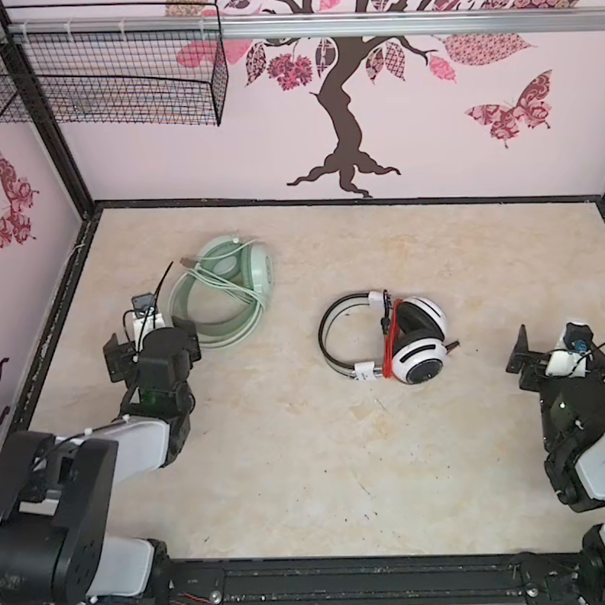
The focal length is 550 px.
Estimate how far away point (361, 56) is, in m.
1.022
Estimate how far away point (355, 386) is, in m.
0.949
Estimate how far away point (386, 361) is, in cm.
91.7
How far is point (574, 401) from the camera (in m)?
0.700
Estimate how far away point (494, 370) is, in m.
0.962
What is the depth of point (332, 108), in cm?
111.4
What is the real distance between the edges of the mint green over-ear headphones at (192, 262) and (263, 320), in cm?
17.3
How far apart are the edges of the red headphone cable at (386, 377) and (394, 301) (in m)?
0.128
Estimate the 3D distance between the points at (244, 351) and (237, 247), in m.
0.193
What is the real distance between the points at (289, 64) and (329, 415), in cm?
63.5
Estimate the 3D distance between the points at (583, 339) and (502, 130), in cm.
55.1
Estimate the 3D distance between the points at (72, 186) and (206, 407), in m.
0.584
